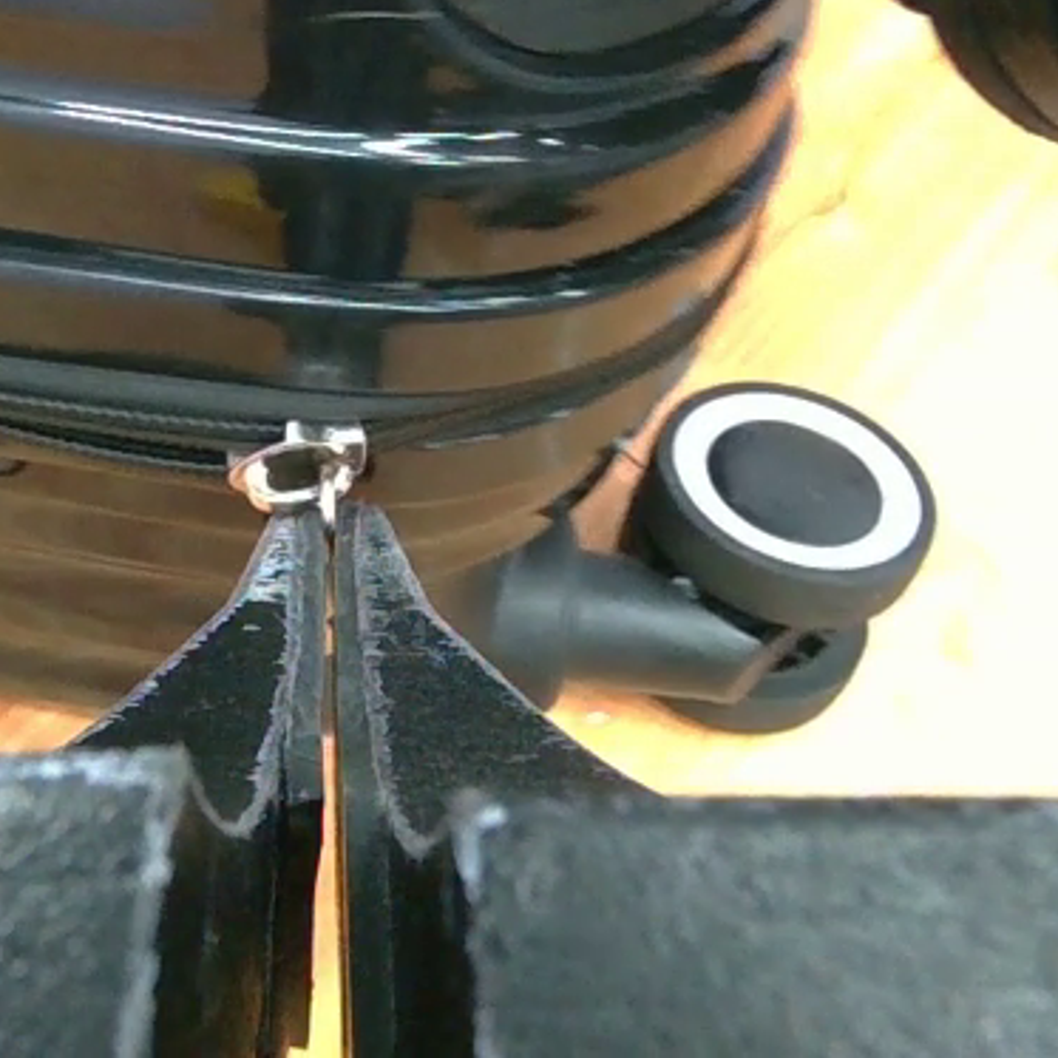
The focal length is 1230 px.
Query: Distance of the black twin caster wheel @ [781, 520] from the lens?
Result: 223mm.
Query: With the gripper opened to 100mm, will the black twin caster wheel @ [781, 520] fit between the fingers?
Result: Yes.
